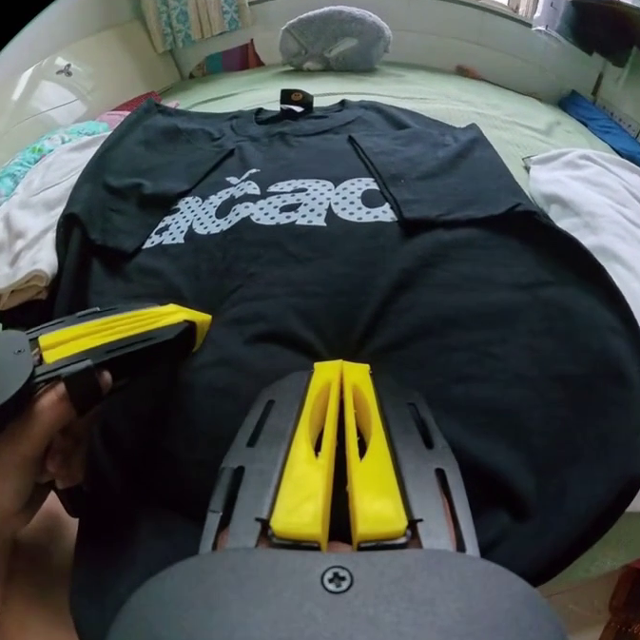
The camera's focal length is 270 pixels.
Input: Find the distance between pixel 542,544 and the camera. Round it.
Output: about 8 cm
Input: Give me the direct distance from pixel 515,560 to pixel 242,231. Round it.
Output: about 34 cm
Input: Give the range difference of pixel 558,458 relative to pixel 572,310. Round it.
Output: about -4 cm
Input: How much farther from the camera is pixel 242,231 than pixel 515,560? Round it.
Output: about 18 cm
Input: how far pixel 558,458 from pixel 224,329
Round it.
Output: about 25 cm
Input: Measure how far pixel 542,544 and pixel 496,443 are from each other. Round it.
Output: about 7 cm
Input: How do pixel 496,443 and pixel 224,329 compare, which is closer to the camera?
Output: pixel 496,443
